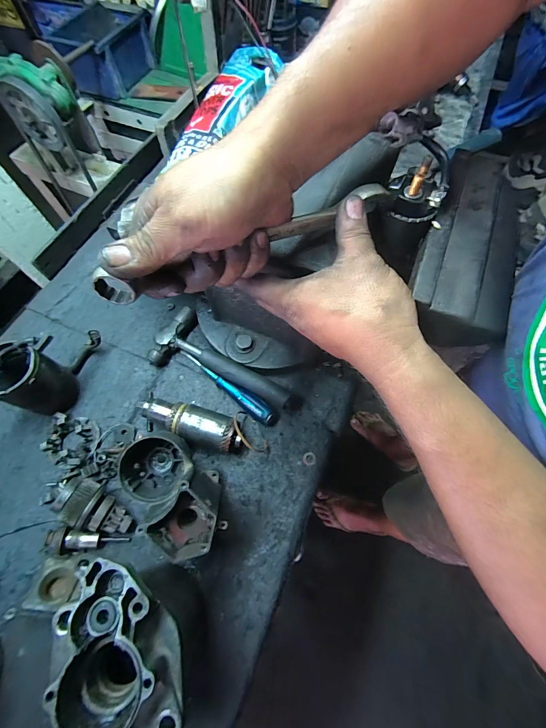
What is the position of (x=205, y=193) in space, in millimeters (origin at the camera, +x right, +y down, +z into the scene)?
(-39, -99, 174)

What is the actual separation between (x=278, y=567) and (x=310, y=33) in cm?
118.0

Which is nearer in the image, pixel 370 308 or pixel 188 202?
pixel 188 202

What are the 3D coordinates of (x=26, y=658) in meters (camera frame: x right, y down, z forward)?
(-0.281, 0.332, 0.382)

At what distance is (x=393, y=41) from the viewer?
0.601ft

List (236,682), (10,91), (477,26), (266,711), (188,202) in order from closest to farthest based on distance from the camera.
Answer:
(188,202) < (477,26) < (236,682) < (10,91) < (266,711)

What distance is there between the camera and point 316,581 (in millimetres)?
1183

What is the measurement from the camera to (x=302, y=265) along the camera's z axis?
0.853 feet

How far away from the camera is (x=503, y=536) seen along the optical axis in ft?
0.681

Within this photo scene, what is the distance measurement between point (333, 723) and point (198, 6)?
1.712 metres

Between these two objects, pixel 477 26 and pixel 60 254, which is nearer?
pixel 477 26

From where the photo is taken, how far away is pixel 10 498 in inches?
17.44

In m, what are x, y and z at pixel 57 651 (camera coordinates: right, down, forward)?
(-0.183, 0.242, 0.285)

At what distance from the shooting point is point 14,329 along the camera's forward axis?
1.744 ft

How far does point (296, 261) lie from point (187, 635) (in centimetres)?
44.1

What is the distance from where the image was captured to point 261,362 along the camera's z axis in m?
0.482

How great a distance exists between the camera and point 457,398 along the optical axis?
0.214 metres

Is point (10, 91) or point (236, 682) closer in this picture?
point (236, 682)

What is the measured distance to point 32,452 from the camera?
1.527ft

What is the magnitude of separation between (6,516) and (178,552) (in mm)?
271

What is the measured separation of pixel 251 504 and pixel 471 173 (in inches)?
18.10

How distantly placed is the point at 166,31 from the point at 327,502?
1.533 metres

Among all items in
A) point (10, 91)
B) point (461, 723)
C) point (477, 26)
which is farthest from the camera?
point (461, 723)
